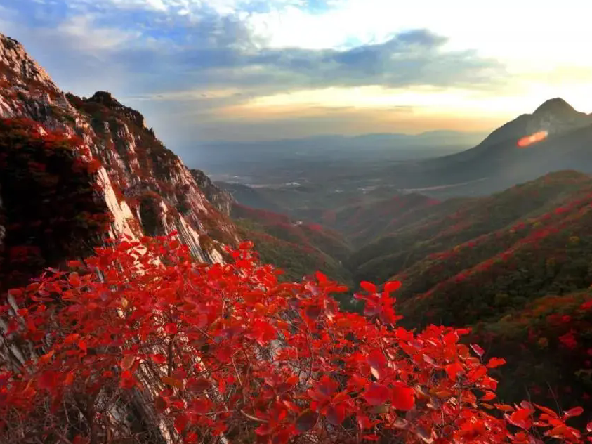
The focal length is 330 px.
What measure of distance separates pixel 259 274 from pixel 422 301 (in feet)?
106

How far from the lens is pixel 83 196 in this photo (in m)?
15.5

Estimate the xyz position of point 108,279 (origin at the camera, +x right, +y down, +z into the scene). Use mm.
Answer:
(-3805, 1177, 6787)

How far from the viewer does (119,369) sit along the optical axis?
24.0 feet

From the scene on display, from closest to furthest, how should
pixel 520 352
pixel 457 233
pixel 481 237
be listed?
pixel 520 352 < pixel 481 237 < pixel 457 233

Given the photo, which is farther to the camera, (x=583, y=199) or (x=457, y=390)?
(x=583, y=199)

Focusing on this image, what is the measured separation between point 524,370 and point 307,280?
19.3 meters

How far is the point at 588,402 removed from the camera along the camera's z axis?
15201mm

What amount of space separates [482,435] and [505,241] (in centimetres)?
4927

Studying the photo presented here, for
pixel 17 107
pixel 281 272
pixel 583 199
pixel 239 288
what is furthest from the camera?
pixel 583 199

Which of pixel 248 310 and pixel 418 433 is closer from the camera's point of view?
pixel 418 433

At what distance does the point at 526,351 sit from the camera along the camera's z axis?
19.1m

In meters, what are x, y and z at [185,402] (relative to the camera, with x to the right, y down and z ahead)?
(-1.80, 2.96, 5.44)

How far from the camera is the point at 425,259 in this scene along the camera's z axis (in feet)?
201

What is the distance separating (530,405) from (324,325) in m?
3.60

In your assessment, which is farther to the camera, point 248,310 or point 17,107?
point 17,107

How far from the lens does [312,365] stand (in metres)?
6.27

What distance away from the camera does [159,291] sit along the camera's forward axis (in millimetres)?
6065

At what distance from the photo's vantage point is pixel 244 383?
531 cm

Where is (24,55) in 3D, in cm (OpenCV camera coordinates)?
(-4155, -2558, 5155)

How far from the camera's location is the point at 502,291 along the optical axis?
29.6m

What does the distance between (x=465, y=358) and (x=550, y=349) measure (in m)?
18.1

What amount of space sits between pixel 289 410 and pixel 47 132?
18.8 meters
